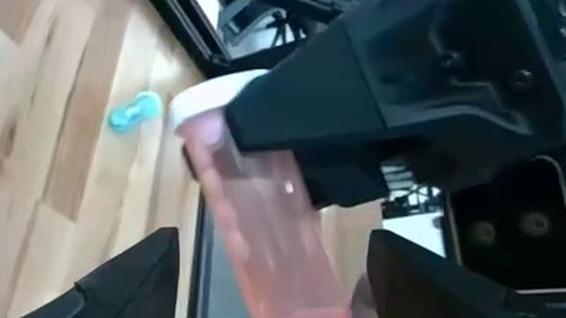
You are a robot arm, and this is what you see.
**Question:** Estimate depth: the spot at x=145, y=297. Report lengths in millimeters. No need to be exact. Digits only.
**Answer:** 74

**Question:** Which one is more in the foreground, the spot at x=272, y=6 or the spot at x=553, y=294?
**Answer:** spot at x=553, y=294

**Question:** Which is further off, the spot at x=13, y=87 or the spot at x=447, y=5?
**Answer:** spot at x=13, y=87

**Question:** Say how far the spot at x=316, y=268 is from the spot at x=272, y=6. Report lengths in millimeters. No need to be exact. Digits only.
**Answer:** 496

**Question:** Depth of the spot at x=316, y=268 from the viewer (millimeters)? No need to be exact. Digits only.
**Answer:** 119

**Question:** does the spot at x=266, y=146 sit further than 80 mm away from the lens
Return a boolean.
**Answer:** true

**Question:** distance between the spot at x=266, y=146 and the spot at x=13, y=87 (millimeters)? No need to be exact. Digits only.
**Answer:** 298

